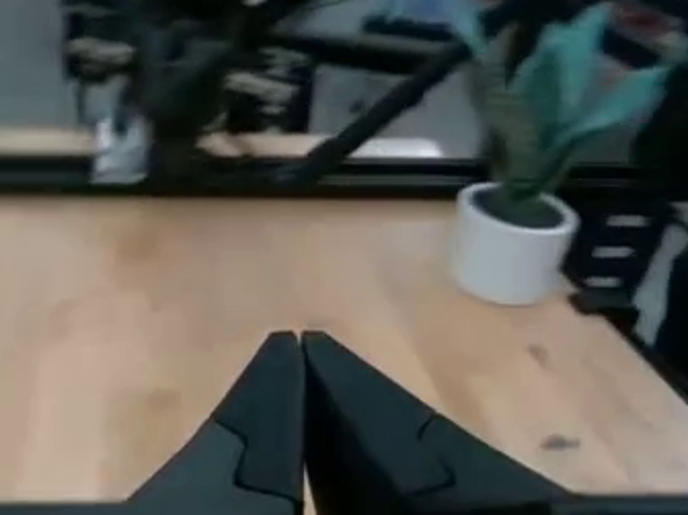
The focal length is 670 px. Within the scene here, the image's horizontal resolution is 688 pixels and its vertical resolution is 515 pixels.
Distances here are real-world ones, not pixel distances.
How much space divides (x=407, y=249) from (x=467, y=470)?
2.043 ft

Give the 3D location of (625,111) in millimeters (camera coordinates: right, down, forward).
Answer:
(206, -109, 532)

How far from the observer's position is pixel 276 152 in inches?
31.54

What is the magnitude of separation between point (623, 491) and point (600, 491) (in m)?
0.016

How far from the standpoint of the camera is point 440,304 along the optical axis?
0.611m

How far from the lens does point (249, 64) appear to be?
489mm

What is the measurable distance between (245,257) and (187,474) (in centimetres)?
57.0

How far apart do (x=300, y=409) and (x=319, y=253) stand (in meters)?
0.573

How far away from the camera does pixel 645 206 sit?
876 mm

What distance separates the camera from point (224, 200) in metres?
0.717

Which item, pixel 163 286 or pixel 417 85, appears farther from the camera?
pixel 417 85

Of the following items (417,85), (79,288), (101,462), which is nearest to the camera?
(101,462)

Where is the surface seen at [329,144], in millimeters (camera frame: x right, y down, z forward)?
(-18, -125, 739)

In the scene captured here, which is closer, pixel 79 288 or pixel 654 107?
pixel 79 288

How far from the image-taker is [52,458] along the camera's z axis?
39.1 centimetres

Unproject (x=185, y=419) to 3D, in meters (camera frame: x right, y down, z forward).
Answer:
(-0.107, 0.110, 0.441)

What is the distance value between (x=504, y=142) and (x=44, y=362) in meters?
0.405

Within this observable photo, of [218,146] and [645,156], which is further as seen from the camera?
[645,156]

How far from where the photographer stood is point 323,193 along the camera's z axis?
2.469 feet

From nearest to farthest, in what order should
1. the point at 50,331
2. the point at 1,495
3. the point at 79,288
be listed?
the point at 1,495, the point at 50,331, the point at 79,288

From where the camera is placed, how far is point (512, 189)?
0.604m

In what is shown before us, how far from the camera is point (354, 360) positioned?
0.314ft
